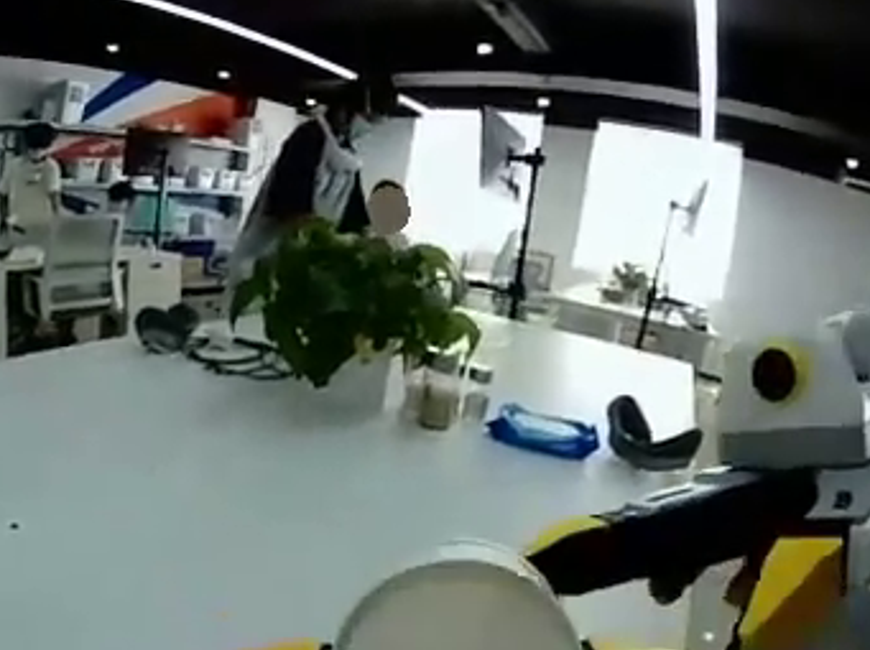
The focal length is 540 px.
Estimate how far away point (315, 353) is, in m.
0.80
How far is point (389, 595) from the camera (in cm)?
10.0
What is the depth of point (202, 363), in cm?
97.7
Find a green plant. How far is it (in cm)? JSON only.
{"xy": [343, 296], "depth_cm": 73.7}
